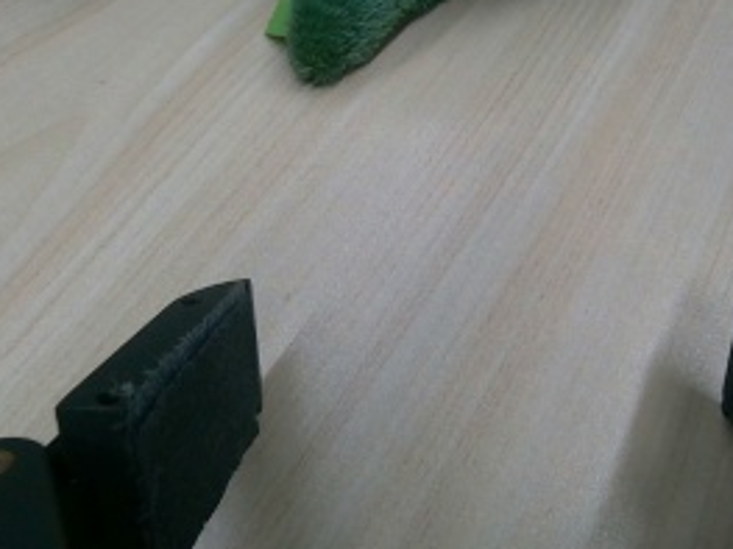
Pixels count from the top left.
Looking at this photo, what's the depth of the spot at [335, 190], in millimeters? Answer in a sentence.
The spot at [335, 190] appears at a camera distance of 124 millimeters.
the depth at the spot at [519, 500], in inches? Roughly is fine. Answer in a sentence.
The camera is separated from the spot at [519, 500] by 4 inches.
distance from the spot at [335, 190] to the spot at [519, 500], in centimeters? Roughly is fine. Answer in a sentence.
From the spot at [335, 190] to the spot at [519, 500] it is 7 centimeters.
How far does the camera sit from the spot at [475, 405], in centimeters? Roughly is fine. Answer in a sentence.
The spot at [475, 405] is at a depth of 10 centimeters.
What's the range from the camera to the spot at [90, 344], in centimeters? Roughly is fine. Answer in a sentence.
The camera is separated from the spot at [90, 344] by 11 centimeters.
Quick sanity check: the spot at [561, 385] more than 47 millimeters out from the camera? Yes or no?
yes
